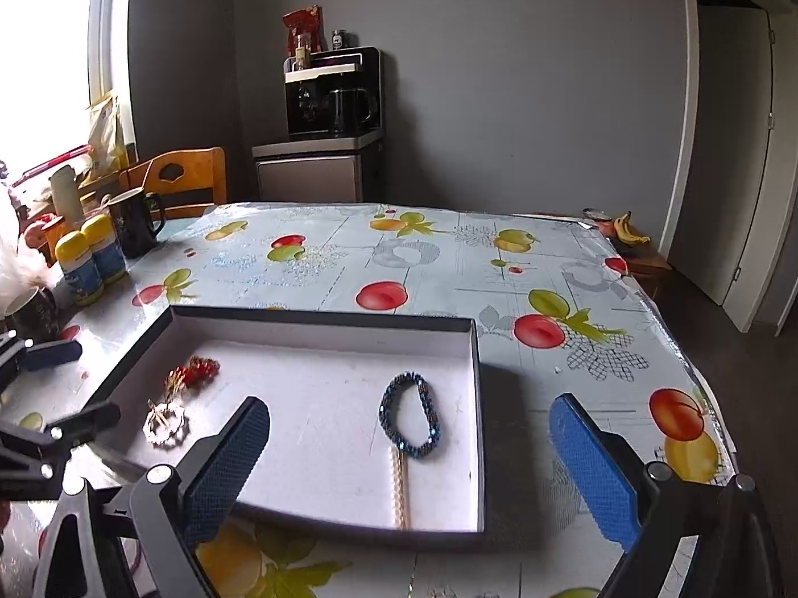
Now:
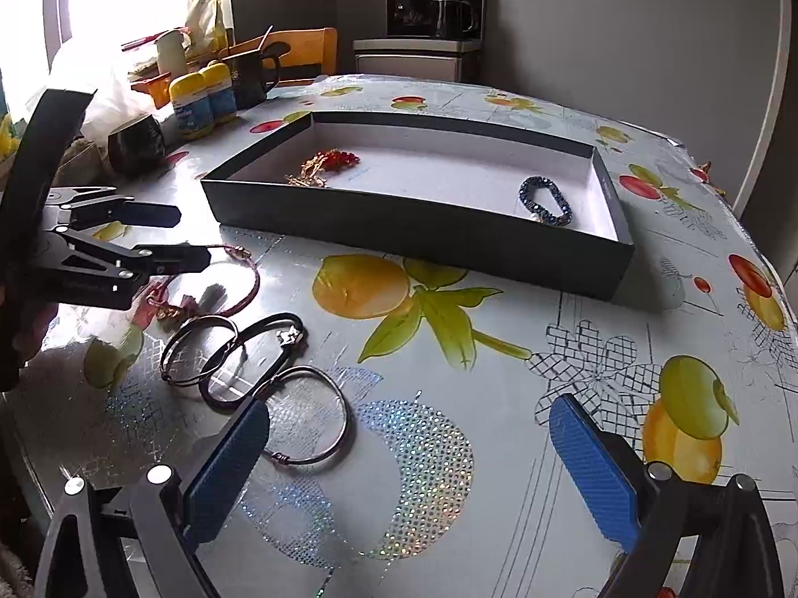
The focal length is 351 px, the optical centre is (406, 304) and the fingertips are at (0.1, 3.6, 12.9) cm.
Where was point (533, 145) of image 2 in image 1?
[402, 329]
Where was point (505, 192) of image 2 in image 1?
[366, 411]
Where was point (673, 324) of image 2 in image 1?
[554, 557]
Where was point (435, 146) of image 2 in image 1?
[300, 340]
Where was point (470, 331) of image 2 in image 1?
out of view
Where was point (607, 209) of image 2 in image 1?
[476, 434]
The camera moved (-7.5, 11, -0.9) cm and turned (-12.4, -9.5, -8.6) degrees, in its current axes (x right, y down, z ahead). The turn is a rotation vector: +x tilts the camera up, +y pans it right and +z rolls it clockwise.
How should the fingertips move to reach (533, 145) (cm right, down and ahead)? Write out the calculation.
Same point in image 1: (402, 329)
Lens distortion: too large to triangulate
Depth ~ 28.5 cm
Right of the camera ~ 11.8 cm
Down from the camera ~ -14.7 cm
From the fingertips = (right, down, depth) - fingertips = (11.8, -14.7, 28.5) - (0.1, 3.6, 12.9) = (11.7, -18.3, 15.6) cm
Would the fingertips close on that exact spot? no
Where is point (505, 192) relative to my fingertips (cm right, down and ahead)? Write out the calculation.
Same point in image 1: (366, 411)
Lens distortion: too large to triangulate
Depth ~ 26.8 cm
Right of the camera ~ 8.2 cm
Down from the camera ~ -9.1 cm
From the fingertips = (right, down, depth) - fingertips = (8.2, -9.1, 26.8) - (0.1, 3.6, 12.9) = (8.1, -12.7, 13.9) cm
Would the fingertips close on that exact spot? no
